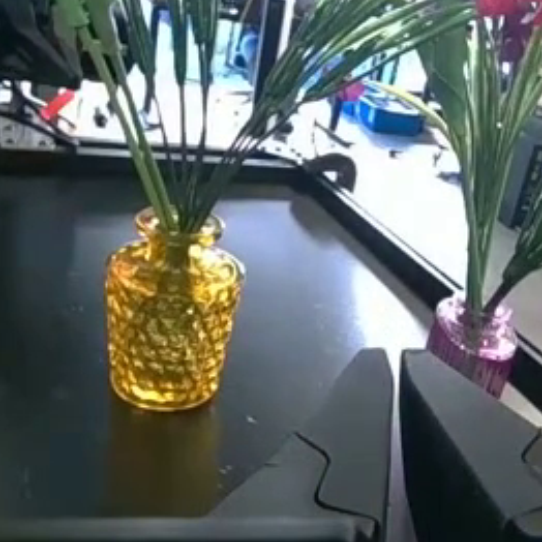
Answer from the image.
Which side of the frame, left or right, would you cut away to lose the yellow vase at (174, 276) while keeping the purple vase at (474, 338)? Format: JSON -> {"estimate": "left"}
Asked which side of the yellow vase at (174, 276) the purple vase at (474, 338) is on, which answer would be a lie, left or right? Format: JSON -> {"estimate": "left"}
